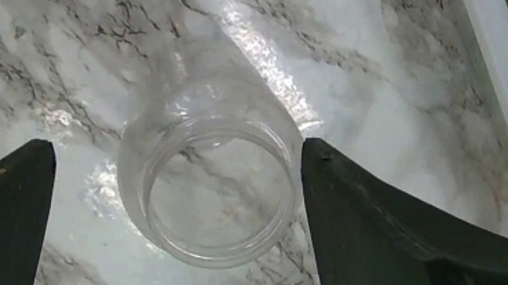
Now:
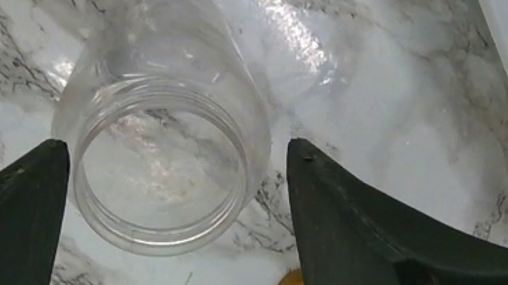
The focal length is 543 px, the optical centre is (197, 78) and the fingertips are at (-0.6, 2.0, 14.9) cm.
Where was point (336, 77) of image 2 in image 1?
[348, 126]
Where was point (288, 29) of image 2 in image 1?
[308, 80]
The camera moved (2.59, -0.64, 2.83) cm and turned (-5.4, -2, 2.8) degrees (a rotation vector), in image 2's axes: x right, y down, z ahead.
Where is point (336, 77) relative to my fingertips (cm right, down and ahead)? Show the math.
In image 1: (348, 126)
Lens distortion: small
With the camera's turn undone = (348, 126) rotated by (5.4, 2, -2.8) degrees = (369, 67)
Shift in x = 369 − 336 = 33 px
Pixels from centre = 369 − 197 = 172 px
Depth = (focal length × move right − pixels from centre × move ahead) ÷ shift = (543 × 2.59 − 172 × 2.83) ÷ 33 = (1406.37 − 486.76) ÷ 33 = 919.61 ÷ 33 = 27.9 cm
Right of the camera = (x − centre x) × depth ÷ focal length = (336 − 197) × 27.9 ÷ 543 = 7.1 cm
Down from the camera = (y − centre y) × depth ÷ focal length = (77 − 78) × 27.9 ÷ 543 = -0.1 cm
Offset = (right, down, depth) − fingertips = (7.1, -0.1, 27.9) − (-0.6, 2.0, 14.9) = (7.7, -2.1, 13.0) cm
Between the fingers? no
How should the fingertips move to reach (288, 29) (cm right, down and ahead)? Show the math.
In image 1: (308, 80)
Lens distortion: small
With the camera's turn undone = (308, 80) rotated by (5.4, 2, -2.8) degrees = (327, 23)
Shift in x = 327 − 288 = 39 px
Pixels from centre = 327 − 197 = 130 px
Depth = (focal length × move right − pixels from centre × move ahead) ÷ shift = (543 × 2.59 − 130 × 2.83) ÷ 39 = (1406.37 − 367.9) ÷ 39 = 1038.47 ÷ 39 = 26.6 cm
Right of the camera = (x − centre x) × depth ÷ focal length = (288 − 197) × 26.6 ÷ 543 = 4.5 cm
Down from the camera = (y − centre y) × depth ÷ focal length = (29 − 78) × 26.6 ÷ 543 = -2.4 cm
Offset = (right, down, depth) − fingertips = (4.5, -2.4, 26.6) − (-0.6, 2.0, 14.9) = (5.1, -4.4, 11.7) cm
Between the fingers? no
